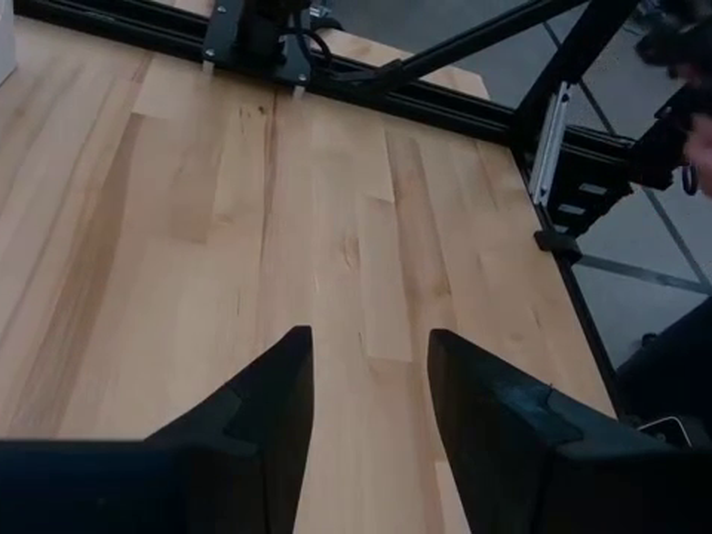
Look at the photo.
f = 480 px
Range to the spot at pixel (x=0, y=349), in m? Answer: Its depth is about 0.294 meters.
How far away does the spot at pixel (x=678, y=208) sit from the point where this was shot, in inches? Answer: Approximately 109.2 inches.
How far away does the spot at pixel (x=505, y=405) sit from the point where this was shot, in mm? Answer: Its depth is about 72 millimeters.
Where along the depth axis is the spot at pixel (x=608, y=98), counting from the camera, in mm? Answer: Looks like 3392 millimeters.
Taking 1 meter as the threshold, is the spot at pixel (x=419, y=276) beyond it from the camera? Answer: Nope.
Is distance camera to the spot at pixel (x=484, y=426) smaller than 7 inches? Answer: Yep.
